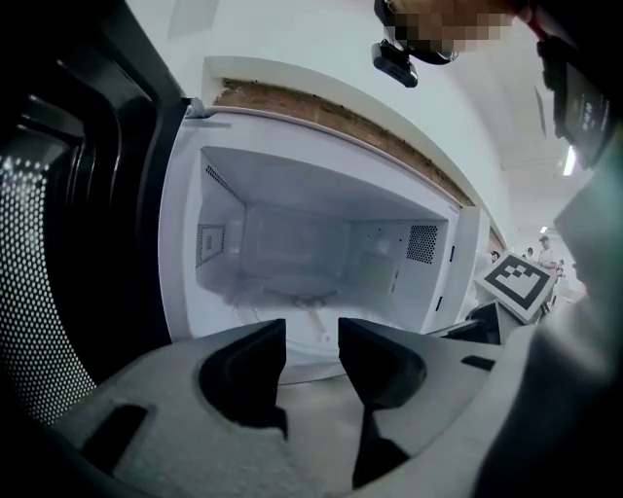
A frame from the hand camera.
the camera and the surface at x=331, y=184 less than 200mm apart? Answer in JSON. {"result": true}
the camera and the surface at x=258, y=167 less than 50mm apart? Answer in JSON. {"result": false}
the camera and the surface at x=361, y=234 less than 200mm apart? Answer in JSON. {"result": false}
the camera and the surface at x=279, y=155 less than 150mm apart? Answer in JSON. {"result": true}
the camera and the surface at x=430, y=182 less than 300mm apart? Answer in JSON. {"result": true}
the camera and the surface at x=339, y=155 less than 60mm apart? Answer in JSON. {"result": false}
